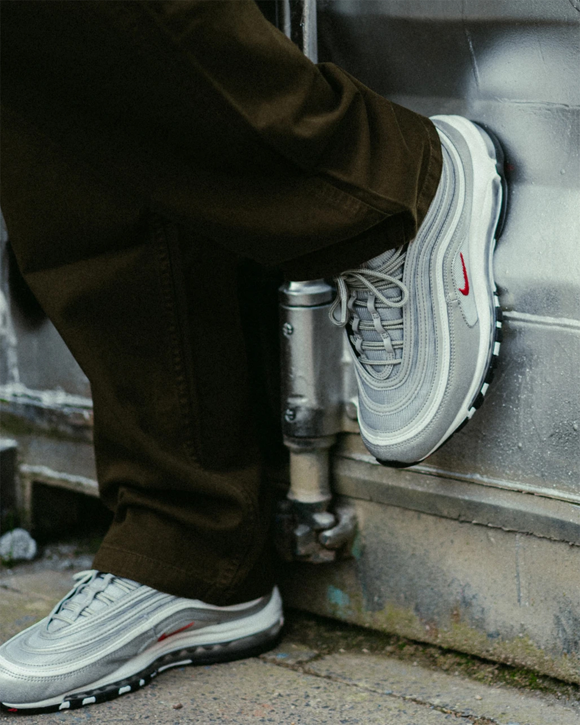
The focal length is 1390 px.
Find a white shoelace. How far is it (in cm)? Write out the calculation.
Position in the image: (373, 305)
Edge pixels: (373, 375), (376, 258)
Size in pixels = sqrt((376 - 373)**2 + (375 - 258)**2) = 117 px
True size ~ 9.2 cm
Depth = focal length * true size / size in pixels = 1390 * 9.2 / 117 = 109.3 cm
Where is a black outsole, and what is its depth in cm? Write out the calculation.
Position in the image: (496, 306)
Edge pixels: (423, 460), (496, 138)
Size in pixels = sqrt((496 - 423)**2 + (460 - 138)**2) = 330 px
True size ~ 25.8 cm
Depth = focal length * true size / size in pixels = 1390 * 25.8 / 330 = 108.7 cm
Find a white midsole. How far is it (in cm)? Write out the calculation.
Position in the image: (477, 288)
Edge pixels: (426, 456), (477, 131)
Size in pixels = sqrt((477 - 426)**2 + (456 - 131)**2) = 329 px
True size ~ 25.5 cm
Depth = focal length * true size / size in pixels = 1390 * 25.5 / 329 = 107.7 cm
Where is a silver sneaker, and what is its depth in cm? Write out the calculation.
Position in the image: (429, 307)
Edge pixels: (388, 464), (475, 124)
Size in pixels = sqrt((475 - 388)**2 + (464 - 124)**2) = 351 px
True size ~ 27.1 cm
Depth = focal length * true size / size in pixels = 1390 * 27.1 / 351 = 107.3 cm
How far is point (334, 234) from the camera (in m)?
1.011
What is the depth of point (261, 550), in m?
1.179
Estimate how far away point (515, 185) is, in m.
1.093
